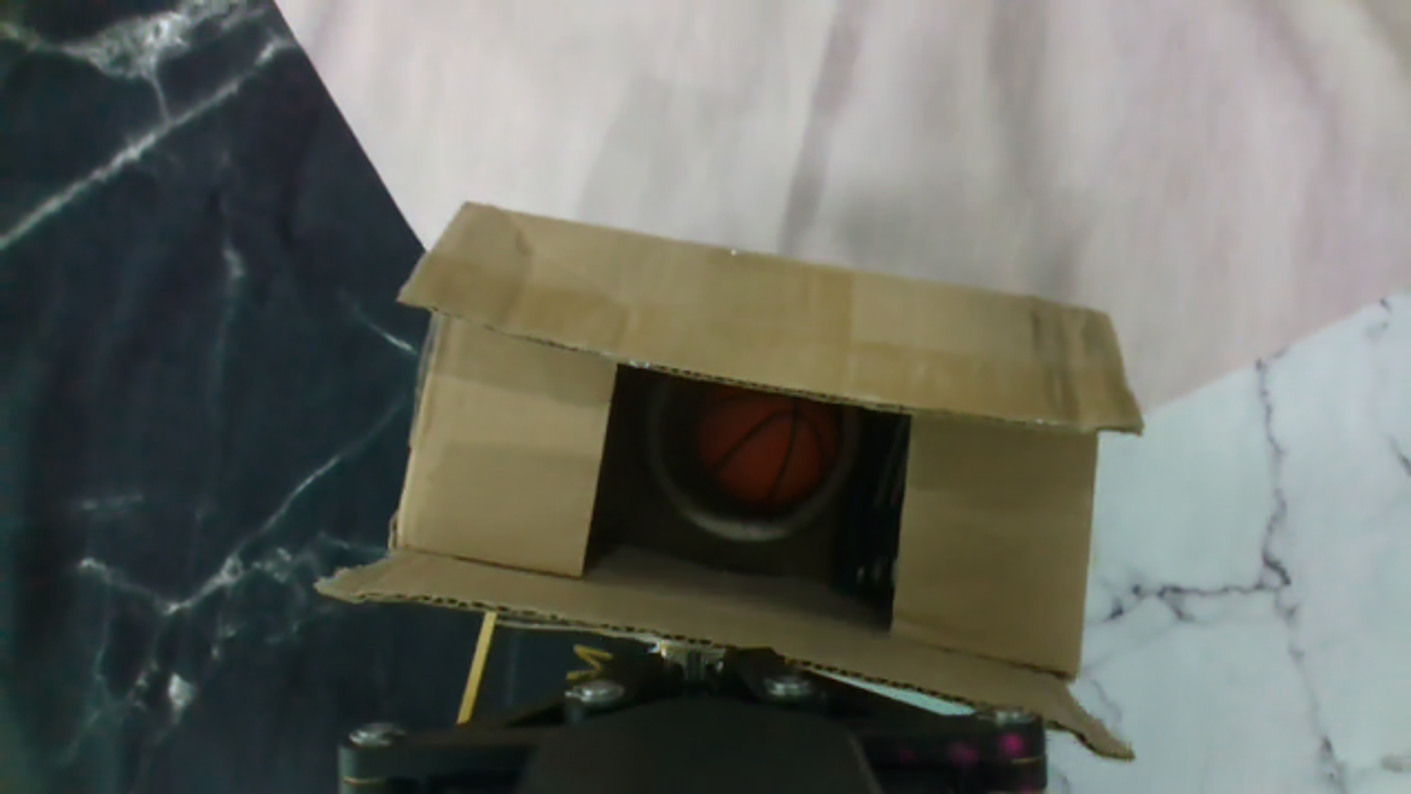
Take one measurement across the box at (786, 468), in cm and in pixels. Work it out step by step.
True size: about 21.2 cm
Endpoints: (420, 393), (1090, 531)
Size in pixels = sqrt((1090 - 420)^2 + (531 - 393)^2) = 684 px
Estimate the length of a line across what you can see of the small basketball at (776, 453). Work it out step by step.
True size: about 5.4 cm
Endpoints: (698, 440), (835, 463)
Size in pixels = sqrt((835 - 698)^2 + (463 - 440)^2) = 139 px
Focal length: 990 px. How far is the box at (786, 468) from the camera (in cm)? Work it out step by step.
Distance = focal length * true size / size in pixels = 990 * 21.2 / 684 = 30.7 cm
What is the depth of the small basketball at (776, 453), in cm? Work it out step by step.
Distance = focal length * true size / size in pixels = 990 * 5.4 / 139 = 38.5 cm
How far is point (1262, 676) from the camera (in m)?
0.433
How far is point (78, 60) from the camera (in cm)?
45.8
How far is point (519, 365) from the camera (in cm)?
30.7
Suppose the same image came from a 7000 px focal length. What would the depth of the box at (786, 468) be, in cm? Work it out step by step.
Distance = focal length * true size / size in pixels = 7000 * 21.2 / 684 = 217.0 cm
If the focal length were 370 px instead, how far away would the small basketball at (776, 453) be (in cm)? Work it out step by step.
Distance = focal length * true size / size in pixels = 370 * 5.4 / 139 = 14.4 cm
